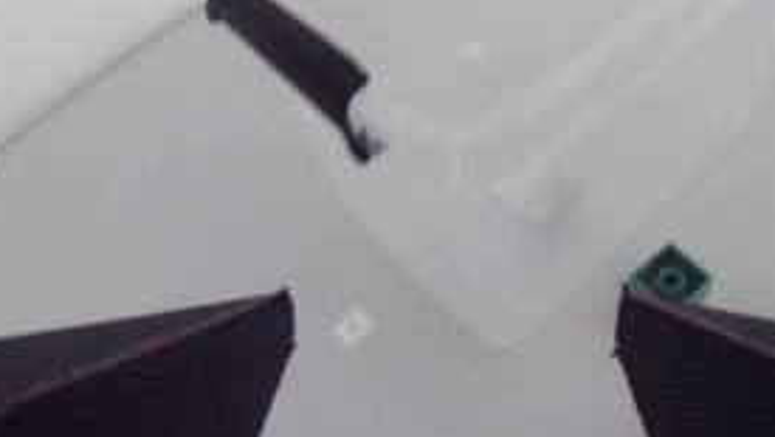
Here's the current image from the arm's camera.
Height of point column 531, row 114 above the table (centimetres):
18
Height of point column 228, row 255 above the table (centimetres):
0
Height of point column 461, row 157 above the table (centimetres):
17
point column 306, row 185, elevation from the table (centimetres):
0
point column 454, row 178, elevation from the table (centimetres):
17
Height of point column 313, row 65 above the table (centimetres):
18
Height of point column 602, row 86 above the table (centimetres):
17
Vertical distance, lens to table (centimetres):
29
